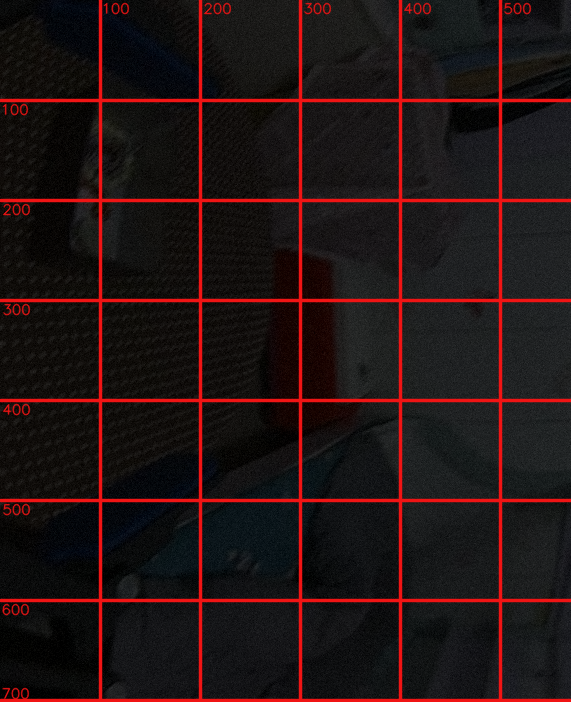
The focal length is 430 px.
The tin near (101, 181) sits thirty-five centimetres from the camera.
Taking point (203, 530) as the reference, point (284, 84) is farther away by thirty-five centimetres.
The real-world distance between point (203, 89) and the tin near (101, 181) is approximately thirty-one centimetres.
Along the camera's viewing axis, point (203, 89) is nine centimetres out.
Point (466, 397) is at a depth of one hundred seventy-two centimetres.
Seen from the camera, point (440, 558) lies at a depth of one hundred eighty centimetres.
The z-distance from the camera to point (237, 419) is one hundred seventy-two centimetres.
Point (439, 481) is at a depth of one hundred seventy-eight centimetres.
